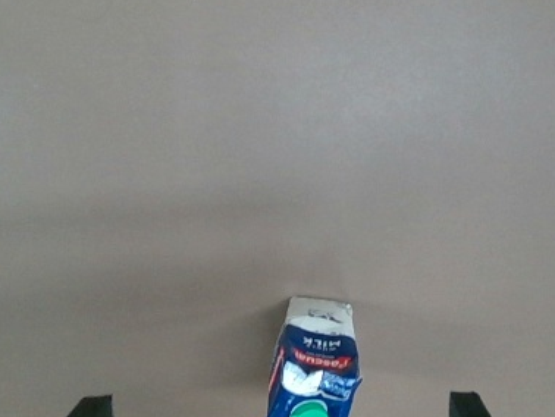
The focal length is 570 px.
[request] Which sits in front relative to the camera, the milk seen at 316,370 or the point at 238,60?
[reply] milk seen at 316,370
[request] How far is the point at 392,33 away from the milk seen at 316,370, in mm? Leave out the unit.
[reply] 378
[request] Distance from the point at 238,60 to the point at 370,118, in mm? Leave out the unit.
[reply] 162
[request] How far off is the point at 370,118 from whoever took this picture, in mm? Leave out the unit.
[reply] 642
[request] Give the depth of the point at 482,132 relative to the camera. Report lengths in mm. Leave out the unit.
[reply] 640
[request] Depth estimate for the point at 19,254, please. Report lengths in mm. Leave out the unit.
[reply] 674
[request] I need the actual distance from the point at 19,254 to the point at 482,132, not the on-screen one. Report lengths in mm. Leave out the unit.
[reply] 551
